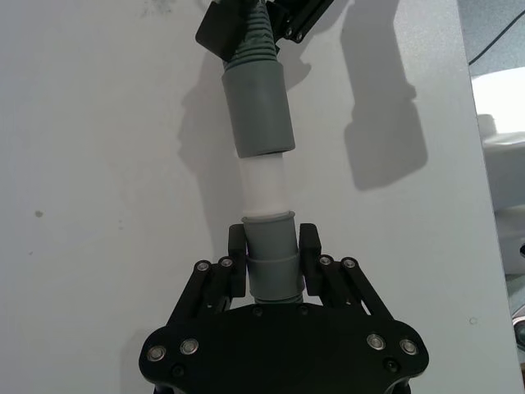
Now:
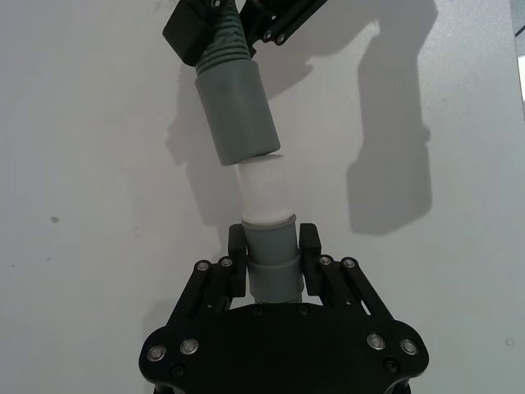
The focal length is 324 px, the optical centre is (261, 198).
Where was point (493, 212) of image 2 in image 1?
[453, 201]
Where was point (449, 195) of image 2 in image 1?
[414, 186]
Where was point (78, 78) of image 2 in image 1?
[68, 78]
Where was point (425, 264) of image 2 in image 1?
[395, 251]
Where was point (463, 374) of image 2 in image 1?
[433, 354]
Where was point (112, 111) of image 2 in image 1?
[101, 109]
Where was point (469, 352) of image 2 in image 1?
[438, 333]
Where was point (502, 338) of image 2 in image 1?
[466, 318]
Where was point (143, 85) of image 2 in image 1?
[131, 86]
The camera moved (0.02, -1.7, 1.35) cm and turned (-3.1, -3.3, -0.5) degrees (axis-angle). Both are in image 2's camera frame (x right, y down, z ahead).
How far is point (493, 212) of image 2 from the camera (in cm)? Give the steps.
Same point in image 1: (453, 201)
Lens distortion: small
Corrected for the turn = (453, 201) rotated by (3.1, 3.3, 0.5) degrees = (479, 185)
Shift in y = 185 − 212 = -27 px
Pixels from centre = 185 − 198 = -13 px
Depth = (focal length × move down − pixels from centre × move ahead) ÷ shift = (324 × (-1.7) − (-13) × 1.35) ÷ (-27) = (-550.8 − (-17.55)) ÷ (-27) = -533.25 ÷ (-27) = 19.8 cm
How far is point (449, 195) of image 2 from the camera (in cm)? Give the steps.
Same point in image 1: (414, 186)
Lens distortion: small
Corrected for the turn = (414, 186) rotated by (3.1, 3.3, 0.5) degrees = (438, 169)
Shift in y = 169 − 195 = -26 px
Pixels from centre = 169 − 198 = -29 px
Depth = (focal length × move down − pixels from centre × move ahead) ÷ shift = (324 × (-1.7) − (-29) × 1.35) ÷ (-26) = (-550.8 − (-39.15)) ÷ (-26) = -511.65 ÷ (-26) = 19.7 cm
